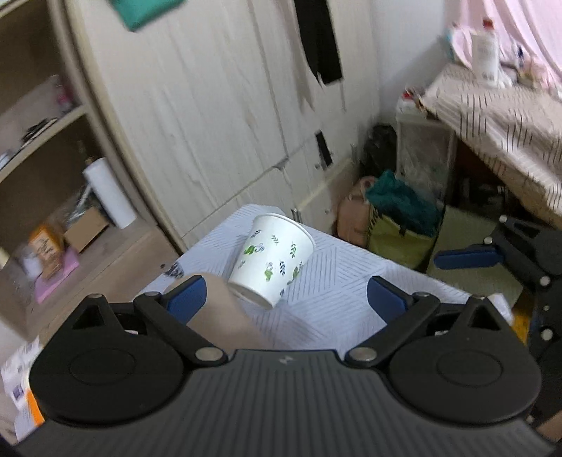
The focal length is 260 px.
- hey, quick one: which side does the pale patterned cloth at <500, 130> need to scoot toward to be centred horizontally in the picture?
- left
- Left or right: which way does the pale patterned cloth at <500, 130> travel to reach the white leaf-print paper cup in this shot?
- left
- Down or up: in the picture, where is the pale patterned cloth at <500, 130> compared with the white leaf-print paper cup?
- up
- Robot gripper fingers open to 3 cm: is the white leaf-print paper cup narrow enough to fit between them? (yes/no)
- no
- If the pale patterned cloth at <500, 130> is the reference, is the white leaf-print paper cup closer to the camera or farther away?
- closer
